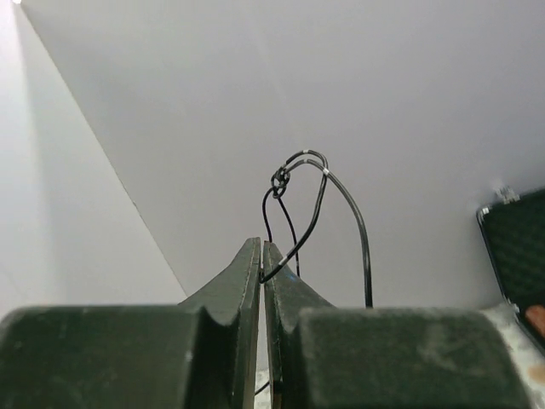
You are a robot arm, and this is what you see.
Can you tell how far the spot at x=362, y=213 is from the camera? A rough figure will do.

About 684 mm.

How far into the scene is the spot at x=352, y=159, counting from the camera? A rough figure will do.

About 654 mm.

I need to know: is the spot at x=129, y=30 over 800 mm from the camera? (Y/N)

N.

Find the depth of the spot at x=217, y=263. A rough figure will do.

About 757 mm.

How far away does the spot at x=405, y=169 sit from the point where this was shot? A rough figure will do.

About 648 mm.

